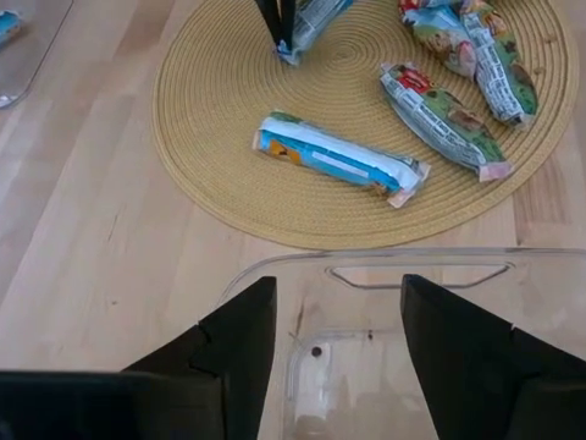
Which sits further from the lens, point (56, 72) or point (402, 61)? Format: JSON
=> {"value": "point (56, 72)"}
I wonder if point (585, 37) is further away from the camera than point (43, 144). Format: JSON
=> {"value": false}
Need the farther of point (335, 71) and point (383, 219) from the camera. Format: JSON
=> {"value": "point (335, 71)"}
What's the camera's distance to point (333, 257), in mm? Format: JSON
=> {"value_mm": 269}
Can you estimate how far point (335, 71) is from point (383, 219), in mm? Format: JSON
=> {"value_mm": 150}
What's the 3D distance point (333, 257) to point (56, 72), in mm? Format: JSON
=> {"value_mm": 380}
